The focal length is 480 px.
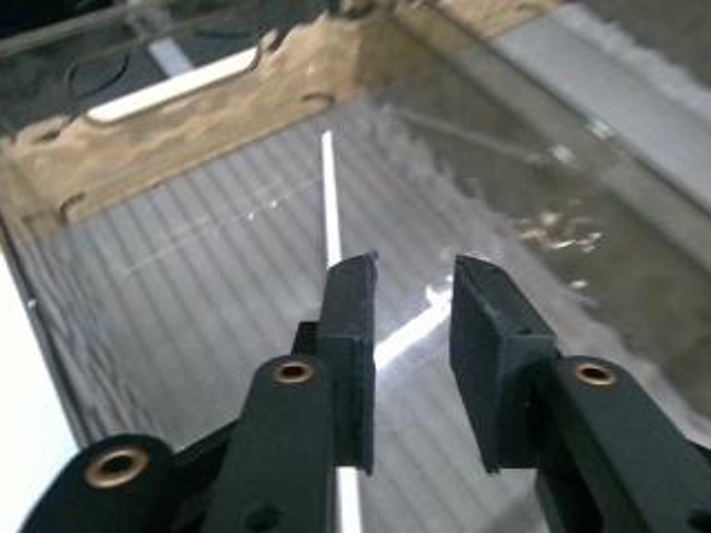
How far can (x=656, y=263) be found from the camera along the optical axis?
16.1 cm

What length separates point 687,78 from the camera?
10.69 inches

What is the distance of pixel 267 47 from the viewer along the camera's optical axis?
0.763ft

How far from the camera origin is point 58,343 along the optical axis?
11.8 centimetres

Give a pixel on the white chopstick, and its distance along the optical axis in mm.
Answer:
(329,189), 236 mm

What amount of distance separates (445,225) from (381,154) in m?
0.053

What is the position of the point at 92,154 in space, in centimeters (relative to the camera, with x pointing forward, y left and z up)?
(22.1, 12.0, 5.1)

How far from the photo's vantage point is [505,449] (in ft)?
0.255

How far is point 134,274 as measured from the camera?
8.43 inches

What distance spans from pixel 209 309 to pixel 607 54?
0.282 m

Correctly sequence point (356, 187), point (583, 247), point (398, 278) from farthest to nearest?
point (356, 187)
point (398, 278)
point (583, 247)

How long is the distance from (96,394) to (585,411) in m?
0.117

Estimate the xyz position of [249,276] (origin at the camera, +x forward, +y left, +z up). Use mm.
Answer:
(212, 46, -4)

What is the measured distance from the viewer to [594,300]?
19.7cm

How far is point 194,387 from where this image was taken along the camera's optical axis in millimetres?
188

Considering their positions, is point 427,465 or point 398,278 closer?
point 427,465

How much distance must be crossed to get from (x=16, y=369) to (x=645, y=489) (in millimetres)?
215

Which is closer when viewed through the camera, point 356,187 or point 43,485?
point 43,485
